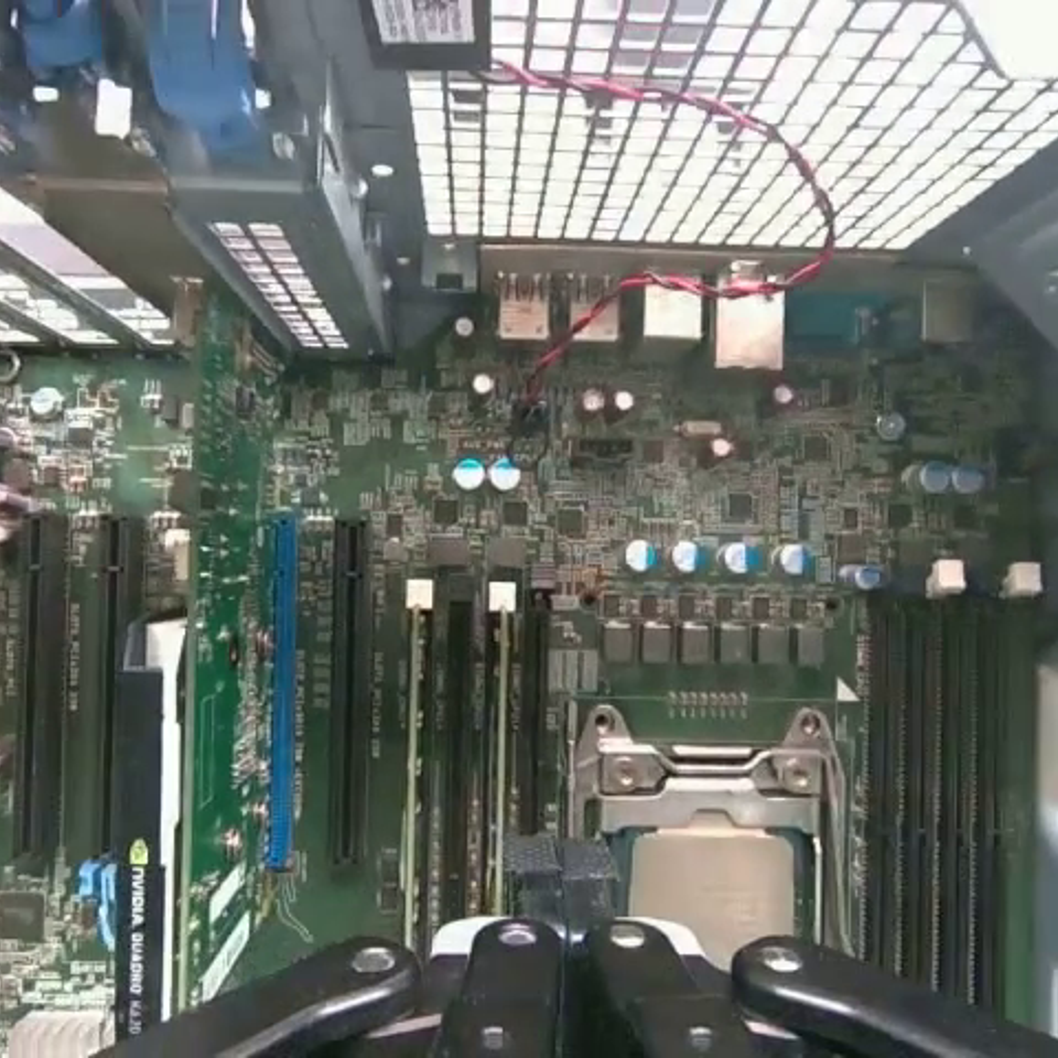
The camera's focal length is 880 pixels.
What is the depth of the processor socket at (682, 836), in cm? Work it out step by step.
True span ~ 6.9 cm
Edge pixels: (585, 836), (843, 836)
Span in the image = 843 - 585 = 258 px
Depth = focal length * true span / span in the image = 880 * 6.9 / 258 = 23.5 cm
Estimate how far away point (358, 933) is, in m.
0.232
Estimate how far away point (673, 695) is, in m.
0.236
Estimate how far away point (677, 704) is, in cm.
23.5
